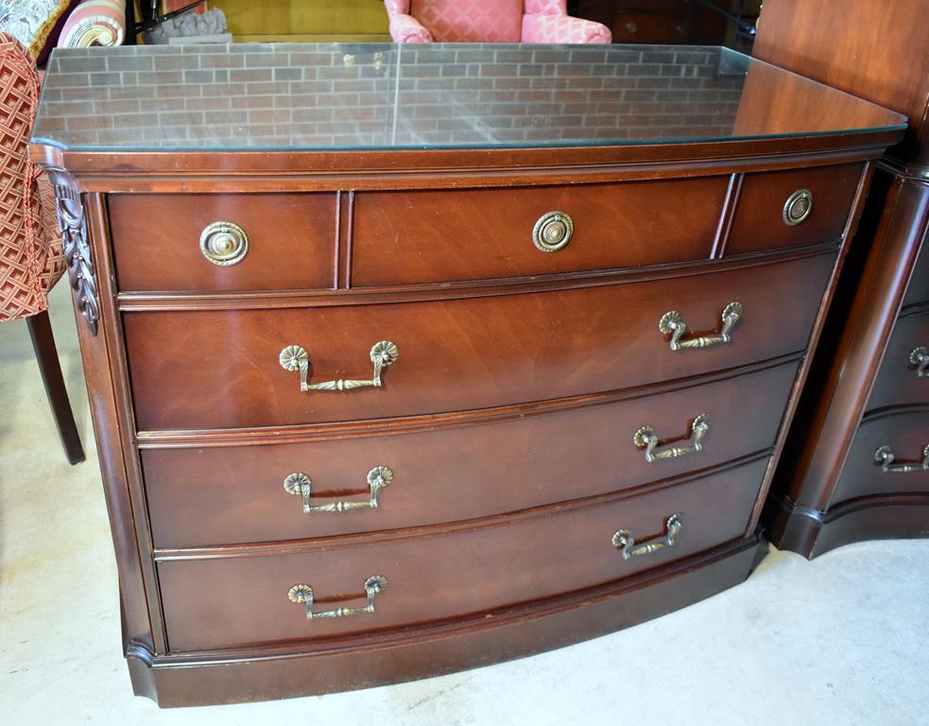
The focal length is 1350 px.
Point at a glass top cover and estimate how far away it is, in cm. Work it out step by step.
Pixel: (423, 96)
Edge pixels: (46, 96), (900, 116)
Apparent span = √((900 - 46)² + (116 - 96)²) = 854 px
Real span ≈ 123.9 cm
Depth = focal length · real span / apparent span = 1350 · 123.9 / 854 = 195.9 cm
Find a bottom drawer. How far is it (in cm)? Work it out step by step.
Pixel: (446, 565)
Edge pixels: (167, 617), (748, 509)
Apparent span = √((748 - 167)² + (617 - 509)²) = 591 px
Real span ≈ 91.0 cm
Depth = focal length · real span / apparent span = 1350 · 91.0 / 591 = 207.9 cm
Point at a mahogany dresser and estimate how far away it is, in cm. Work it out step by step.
Pixel: (437, 342)
Edge pixels: (99, 428), (847, 236)
Apparent span = √((847 - 99)² + (428 - 236)²) = 772 px
Real span ≈ 109.9 cm
Depth = focal length · real span / apparent span = 1350 · 109.9 / 772 = 192.2 cm
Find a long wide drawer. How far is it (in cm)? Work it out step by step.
Pixel: (458, 351)
Edge pixels: (135, 379), (816, 311)
Apparent span = √((816 - 135)² + (379 - 311)²) = 684 px
Real span ≈ 94.8 cm
Depth = focal length · real span / apparent span = 1350 · 94.8 / 684 = 187.1 cm
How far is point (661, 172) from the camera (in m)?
1.819
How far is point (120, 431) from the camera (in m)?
1.805
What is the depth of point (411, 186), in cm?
170.8
